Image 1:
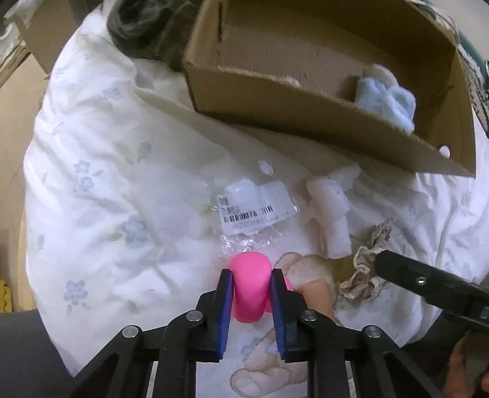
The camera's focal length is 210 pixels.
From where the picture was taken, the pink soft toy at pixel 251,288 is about 109 millimeters away.
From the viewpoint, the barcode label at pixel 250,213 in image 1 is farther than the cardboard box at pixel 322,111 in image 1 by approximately 34 millimeters.
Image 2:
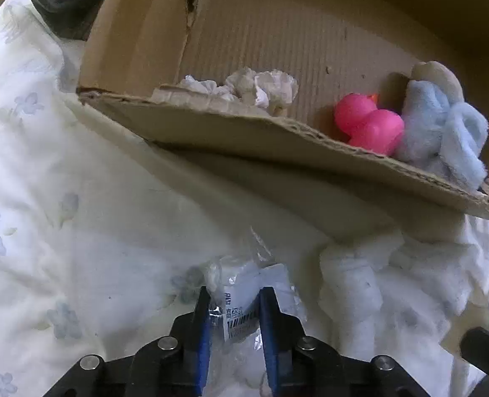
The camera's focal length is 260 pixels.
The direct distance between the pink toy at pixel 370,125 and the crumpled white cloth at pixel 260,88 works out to 60 millimeters.
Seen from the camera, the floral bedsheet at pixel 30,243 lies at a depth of 100 millimeters.
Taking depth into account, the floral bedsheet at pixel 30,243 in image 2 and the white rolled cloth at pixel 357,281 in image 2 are 169 millimeters apart.
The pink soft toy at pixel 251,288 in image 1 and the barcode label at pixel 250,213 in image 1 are 55 millimeters apart.
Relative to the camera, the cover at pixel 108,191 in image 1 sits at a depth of 143 millimeters.
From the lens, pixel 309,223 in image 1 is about 166 millimeters away.
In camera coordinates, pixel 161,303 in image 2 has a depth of 112 millimeters.
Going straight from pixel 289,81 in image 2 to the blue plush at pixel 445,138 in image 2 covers 101 millimeters.
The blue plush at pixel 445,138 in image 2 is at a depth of 119 millimeters.
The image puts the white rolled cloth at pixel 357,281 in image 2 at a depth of 110 millimeters.
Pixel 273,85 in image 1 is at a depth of 95 millimeters.
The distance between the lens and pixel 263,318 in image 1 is 140 millimeters.
